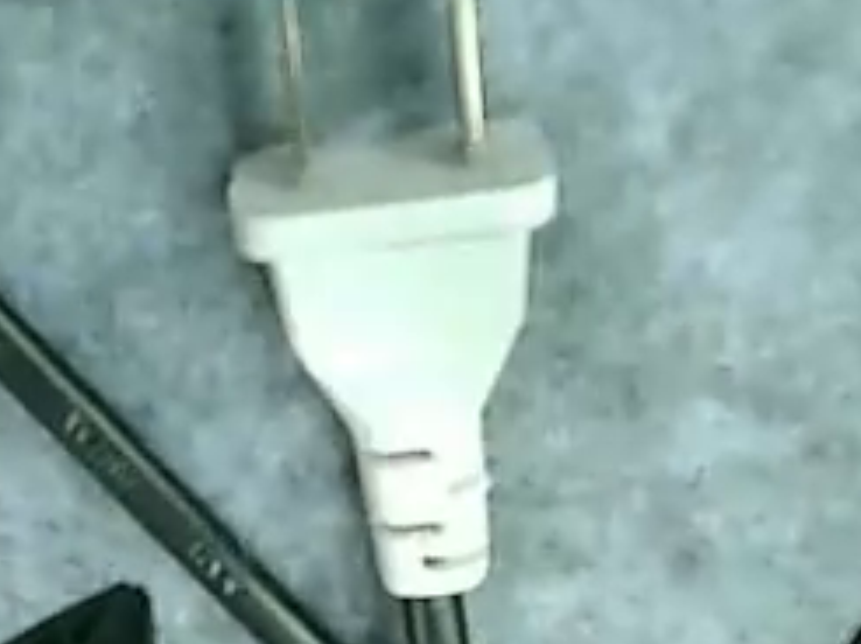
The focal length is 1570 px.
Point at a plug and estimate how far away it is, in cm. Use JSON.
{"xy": [397, 246], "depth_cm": 11.7}
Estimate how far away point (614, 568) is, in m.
0.14
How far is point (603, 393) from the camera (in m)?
0.13
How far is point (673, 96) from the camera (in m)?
0.12
